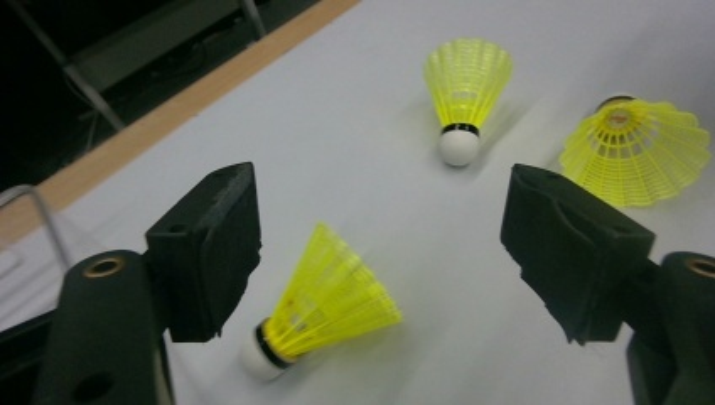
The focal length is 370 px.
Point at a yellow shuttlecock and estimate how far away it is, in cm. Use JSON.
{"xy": [467, 64], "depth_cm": 24.8}
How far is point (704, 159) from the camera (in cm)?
18.7
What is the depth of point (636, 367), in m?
0.068
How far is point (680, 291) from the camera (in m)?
0.063
